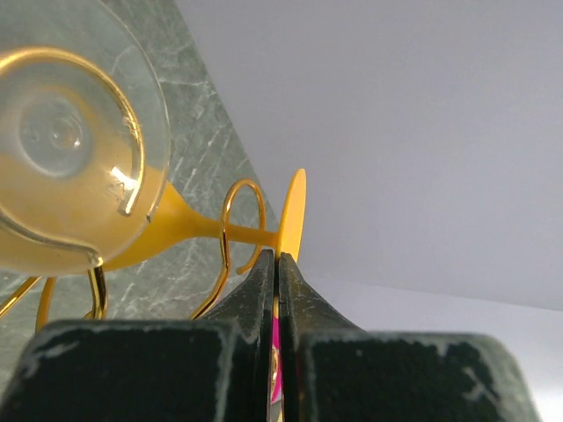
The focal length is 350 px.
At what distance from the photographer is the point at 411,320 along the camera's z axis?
98.8cm

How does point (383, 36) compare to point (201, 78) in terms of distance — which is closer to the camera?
point (383, 36)

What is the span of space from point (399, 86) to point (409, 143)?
12.0cm

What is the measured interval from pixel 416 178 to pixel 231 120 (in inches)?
15.69

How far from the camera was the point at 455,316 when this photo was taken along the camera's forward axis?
3.160 ft

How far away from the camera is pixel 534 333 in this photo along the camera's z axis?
0.886m

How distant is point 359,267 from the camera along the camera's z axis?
1039 mm

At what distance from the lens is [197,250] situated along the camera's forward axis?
64.5 centimetres

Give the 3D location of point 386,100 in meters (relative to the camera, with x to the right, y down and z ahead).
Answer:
(0.178, -0.189, 0.576)

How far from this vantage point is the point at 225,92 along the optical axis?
670mm

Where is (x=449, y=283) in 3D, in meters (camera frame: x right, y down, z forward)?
(0.472, 0.196, 0.953)

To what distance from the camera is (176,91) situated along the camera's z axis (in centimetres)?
56.2

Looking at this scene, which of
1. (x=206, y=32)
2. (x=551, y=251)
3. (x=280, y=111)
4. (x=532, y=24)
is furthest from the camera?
(x=551, y=251)

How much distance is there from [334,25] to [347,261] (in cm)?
68.8

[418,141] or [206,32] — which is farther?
[418,141]

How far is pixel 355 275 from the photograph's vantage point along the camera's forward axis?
3.555 ft

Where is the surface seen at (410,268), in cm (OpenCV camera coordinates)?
(36.2, 15.5, 95.8)

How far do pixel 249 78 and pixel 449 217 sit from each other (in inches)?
20.17

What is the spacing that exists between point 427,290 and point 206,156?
767 millimetres

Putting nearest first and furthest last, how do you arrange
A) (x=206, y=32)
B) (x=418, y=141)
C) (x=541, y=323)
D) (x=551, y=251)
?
(x=206, y=32) → (x=418, y=141) → (x=551, y=251) → (x=541, y=323)

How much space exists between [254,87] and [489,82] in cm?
38.3

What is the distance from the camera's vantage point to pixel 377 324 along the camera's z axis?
1.005m

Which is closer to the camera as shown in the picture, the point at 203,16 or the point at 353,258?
the point at 203,16
